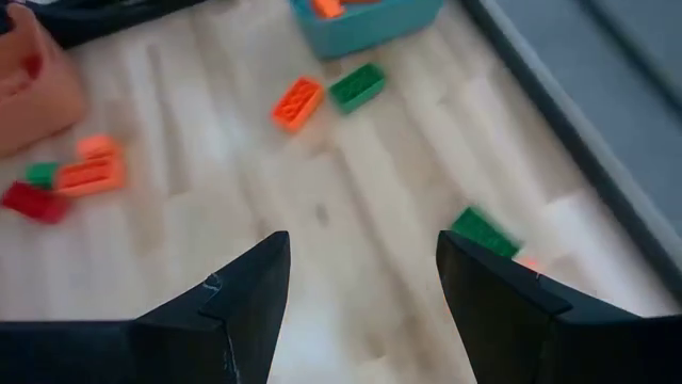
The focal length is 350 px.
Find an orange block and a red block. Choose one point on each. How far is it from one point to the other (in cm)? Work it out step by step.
Orange block: pixel (302, 99), depth ~ 40.9 cm
Red block: pixel (36, 203), depth ~ 38.2 cm
Offset across the image ~ 31.7 cm
Depth offset = 40.9 - 38.2 = 2.7 cm
Straight-line distance = sqrt(offset across the image**2 + depth offset**2) = sqrt(31.7**2 + 2.7**2) = 31.8 cm
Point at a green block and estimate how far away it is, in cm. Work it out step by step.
Location: (360, 85)
Edge pixels: (336, 102), (381, 72)
Apparent size = sqrt((381 - 336)**2 + (102 - 72)**2) = 54 px
True size ~ 6.7 cm
Depth = focal length * true size / apparent size = 350 * 6.7 / 54 = 43.4 cm
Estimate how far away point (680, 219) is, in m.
1.152
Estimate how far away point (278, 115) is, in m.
0.408
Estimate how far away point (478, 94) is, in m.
0.420
